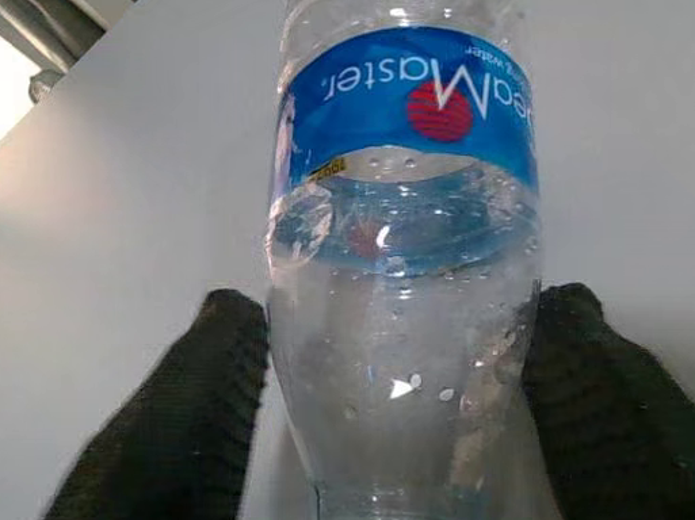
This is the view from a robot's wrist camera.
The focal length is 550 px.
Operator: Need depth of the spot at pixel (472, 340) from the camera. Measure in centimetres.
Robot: About 8.7 centimetres.
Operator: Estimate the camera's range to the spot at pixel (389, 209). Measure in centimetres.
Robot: About 9.5 centimetres.
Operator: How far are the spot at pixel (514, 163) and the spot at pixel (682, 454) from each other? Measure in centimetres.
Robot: About 5.5 centimetres.
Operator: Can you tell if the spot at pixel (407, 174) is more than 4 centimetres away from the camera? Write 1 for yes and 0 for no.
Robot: 1
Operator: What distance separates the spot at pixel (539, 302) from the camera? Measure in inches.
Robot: About 3.5 inches.
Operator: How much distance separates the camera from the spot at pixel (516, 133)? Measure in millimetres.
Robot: About 100 millimetres.
